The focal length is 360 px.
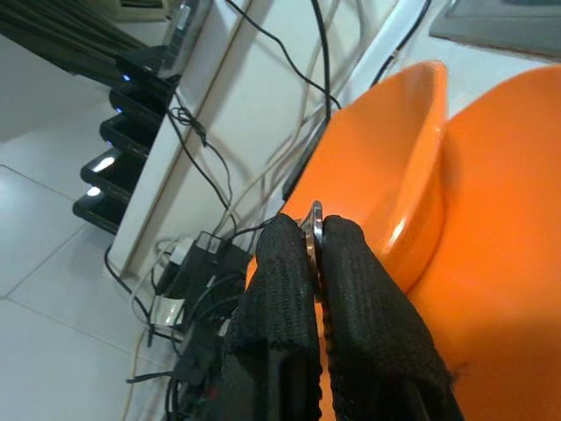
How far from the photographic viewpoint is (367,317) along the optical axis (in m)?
0.062

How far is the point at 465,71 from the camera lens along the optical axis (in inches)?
10.91

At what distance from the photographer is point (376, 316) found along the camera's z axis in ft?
0.204

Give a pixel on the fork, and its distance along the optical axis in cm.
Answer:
(315, 231), 9.4 cm

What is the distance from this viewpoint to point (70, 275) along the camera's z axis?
0.675 m

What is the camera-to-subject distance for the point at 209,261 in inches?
22.56

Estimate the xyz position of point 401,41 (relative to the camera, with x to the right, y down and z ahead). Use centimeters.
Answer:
(15.4, -22.0, 45.9)

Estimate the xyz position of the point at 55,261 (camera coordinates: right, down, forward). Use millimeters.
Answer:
(-441, 100, 681)

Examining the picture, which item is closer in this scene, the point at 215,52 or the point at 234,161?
the point at 215,52

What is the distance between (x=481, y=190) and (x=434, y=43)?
10.15 inches

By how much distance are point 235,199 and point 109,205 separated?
0.291 metres

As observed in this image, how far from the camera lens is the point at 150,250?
2.321 ft

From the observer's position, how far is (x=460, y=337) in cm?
14.6

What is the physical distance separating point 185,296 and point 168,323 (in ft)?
0.153

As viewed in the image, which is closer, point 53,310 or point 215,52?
point 215,52

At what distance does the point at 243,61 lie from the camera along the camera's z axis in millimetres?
503

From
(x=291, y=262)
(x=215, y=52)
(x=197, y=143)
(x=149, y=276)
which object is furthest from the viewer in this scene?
(x=149, y=276)

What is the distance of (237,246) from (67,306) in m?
0.324
